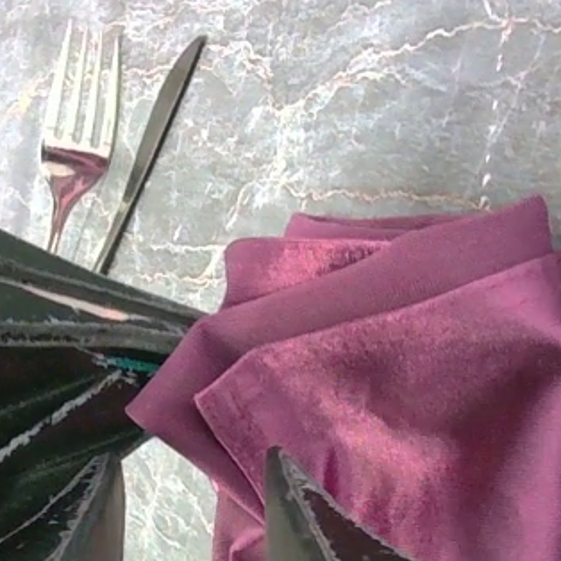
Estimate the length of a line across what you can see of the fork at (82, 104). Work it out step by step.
True span ≈ 7.8 cm
Opposite edges: (65, 224), (92, 37)
Span in pixels = sqrt((92 - 65)^2 + (224 - 37)^2) = 189 px
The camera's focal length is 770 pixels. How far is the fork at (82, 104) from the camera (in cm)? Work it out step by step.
Distance from the camera = focal length * true span / span in pixels = 770 * 7.8 / 189 = 31.8 cm
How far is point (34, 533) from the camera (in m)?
0.104
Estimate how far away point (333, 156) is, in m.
0.193
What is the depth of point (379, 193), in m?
0.180
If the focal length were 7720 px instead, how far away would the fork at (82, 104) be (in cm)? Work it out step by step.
Distance from the camera = focal length * true span / span in pixels = 7720 * 7.8 / 189 = 318.6 cm
